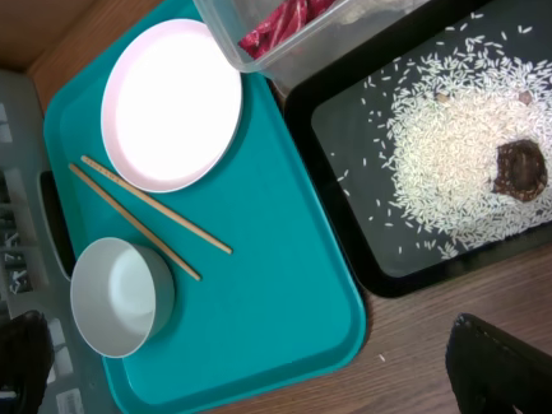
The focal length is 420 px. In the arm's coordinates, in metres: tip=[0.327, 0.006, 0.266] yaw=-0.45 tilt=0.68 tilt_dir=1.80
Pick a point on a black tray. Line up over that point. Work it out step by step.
Black tray: pixel (351, 204)
Going straight down, the gripper lands at: (401, 251)
Error right in the picture ≈ -0.040 m
Error up in the picture ≈ 0.039 m
Picture right, in the arm's axes = (cos(yaw), sin(yaw)) = (cos(-0.45), sin(-0.45)) = (0.900, -0.435)
Picture up, in the arm's axes = (-sin(yaw), cos(yaw)) = (0.435, 0.900)
Move = error right × picture right + error up × picture up = -0.040 × (0.900, -0.435) + 0.039 × (0.435, 0.900) = (-0.019, 0.052) m
New position = tip + move = (0.327, 0.006) + (-0.019, 0.052) = (0.308, 0.058) m
Length of the move = √((-0.019)² + 0.052²) = 0.055 m
Lined up before moving (within 0.02 m)? 0.055 ≥ 0.02, so no
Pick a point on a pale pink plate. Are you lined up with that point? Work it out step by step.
Pale pink plate: pixel (172, 107)
Going straight down, the gripper lands at: (401, 251)
Error right in the picture ≈ -0.233 m
Error up in the picture ≈ 0.146 m
Picture right, in the arm's axes = (cos(yaw), sin(yaw)) = (cos(-0.45), sin(-0.45)) = (0.900, -0.435)
Picture up, in the arm's axes = (-sin(yaw), cos(yaw)) = (0.435, 0.900)
Move = error right × picture right + error up × picture up = -0.233 × (0.900, -0.435) + 0.146 × (0.435, 0.900) = (-0.146, 0.233) m
New position = tip + move = (0.327, 0.006) + (-0.146, 0.233) = (0.181, 0.239) m
Length of the move = √((-0.146)² + 0.233²) = 0.275 m
Lined up (within 0.02 m)? 0.275 ≥ 0.02, so no
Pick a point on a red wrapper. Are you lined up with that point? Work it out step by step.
Red wrapper: pixel (283, 13)
Going straight down, the gripper lands at: (401, 251)
Error right in the picture ≈ -0.071 m
Error up in the picture ≈ 0.184 m
Picture right, in the arm's axes = (cos(yaw), sin(yaw)) = (cos(-0.45), sin(-0.45)) = (0.900, -0.435)
Picture up, in the arm's axes = (-sin(yaw), cos(yaw)) = (0.435, 0.900)
Move = error right × picture right + error up × picture up = -0.071 × (0.900, -0.435) + 0.184 × (0.435, 0.900) = (0.016, 0.196) m
New position = tip + move = (0.327, 0.006) + (0.016, 0.196) = (0.343, 0.202) m
Length of the move = √(0.016² + 0.196²) = 0.197 m
Lined up (within 0.02 m)? 0.197 ≥ 0.02, so no
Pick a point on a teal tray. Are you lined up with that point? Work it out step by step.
Teal tray: pixel (277, 261)
Going straight down, the gripper lands at: (401, 251)
Error right in the picture ≈ -0.110 m
Error up in the picture ≈ -0.014 m
Picture right, in the arm's axes = (cos(yaw), sin(yaw)) = (cos(-0.45), sin(-0.45)) = (0.900, -0.435)
Picture up, in the arm's axes = (-sin(yaw), cos(yaw)) = (0.435, 0.900)
Move = error right × picture right + error up × picture up = -0.110 × (0.900, -0.435) + (-0.014) × (0.435, 0.900) = (-0.105, 0.035) m
New position = tip + move = (0.327, 0.006) + (-0.105, 0.035) = (0.222, 0.041) m
Length of the move = √((-0.105)² + 0.035²) = 0.111 m
Lined up (within 0.02 m)? 0.111 ≥ 0.02, so no
